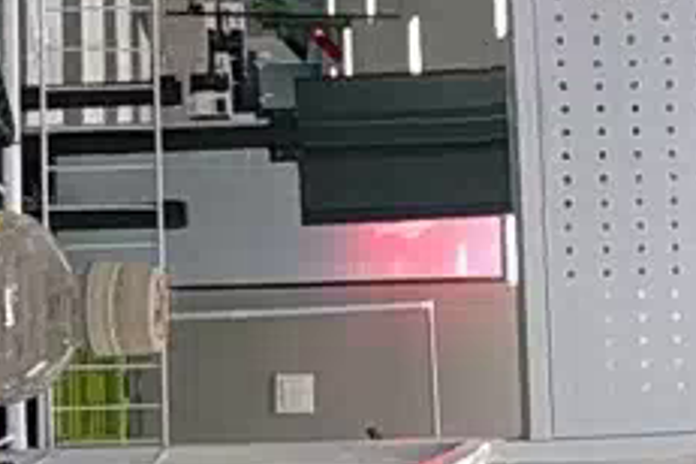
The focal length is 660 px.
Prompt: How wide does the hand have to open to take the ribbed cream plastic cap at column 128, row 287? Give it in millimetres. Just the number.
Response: 26

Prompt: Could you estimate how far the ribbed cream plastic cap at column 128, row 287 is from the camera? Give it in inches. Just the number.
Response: 8.0

